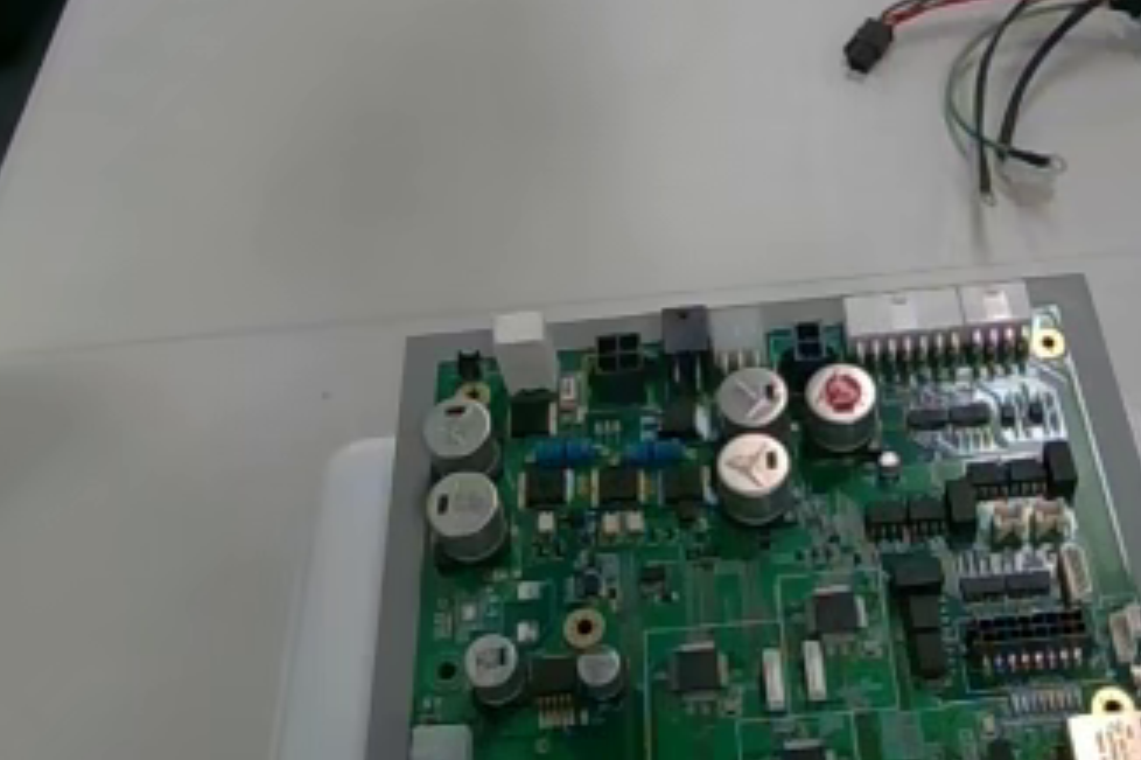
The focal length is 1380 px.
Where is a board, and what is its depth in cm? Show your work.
Location: (610, 646)
Edges: (418, 614), (1127, 570)
Size in the image = √((1127 - 418)² + (614 - 570)²) = 710 px
True size ≈ 17.1 cm
Depth = focal length · true size / size in the image = 1380 · 17.1 / 710 = 33.2 cm
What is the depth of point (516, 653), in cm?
31.6
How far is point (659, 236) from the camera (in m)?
0.596
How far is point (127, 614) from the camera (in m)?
0.494
